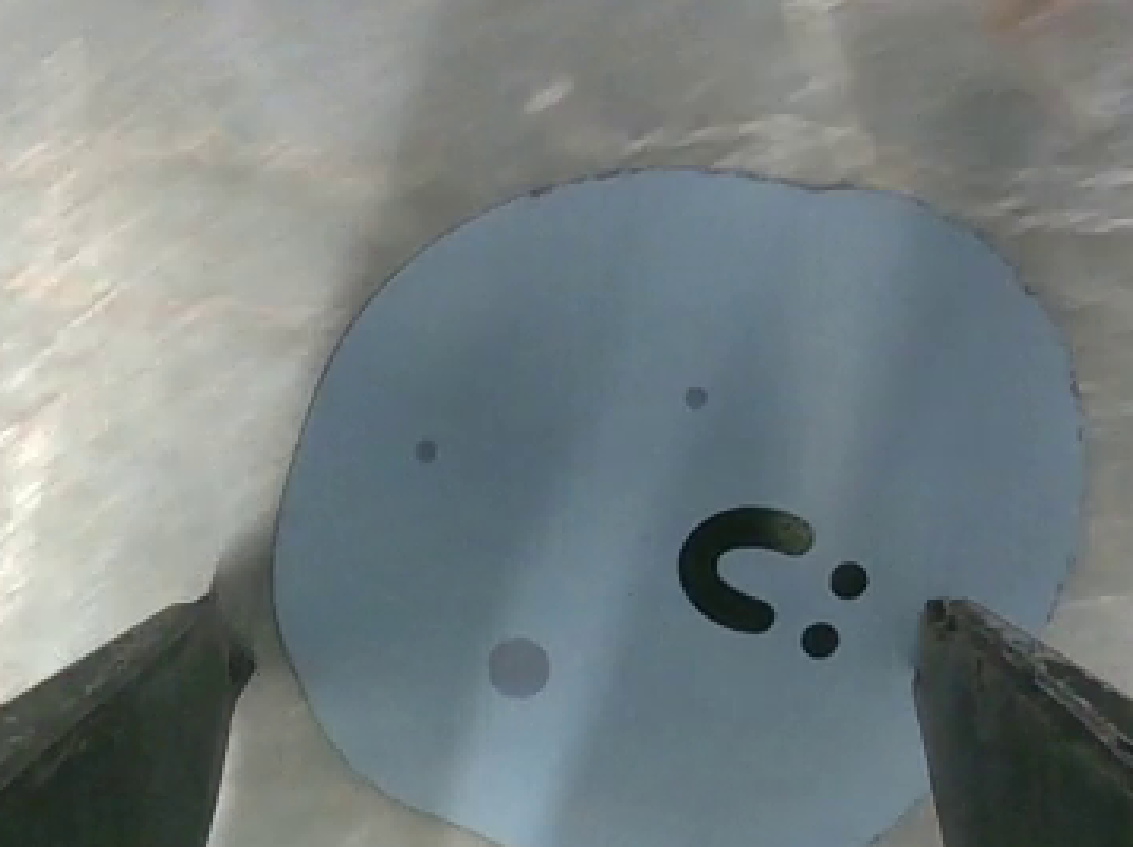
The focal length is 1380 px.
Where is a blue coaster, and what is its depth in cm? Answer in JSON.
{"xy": [693, 423], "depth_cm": 14.9}
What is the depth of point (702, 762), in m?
0.159
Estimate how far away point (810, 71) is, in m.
0.142
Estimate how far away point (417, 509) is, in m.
0.151
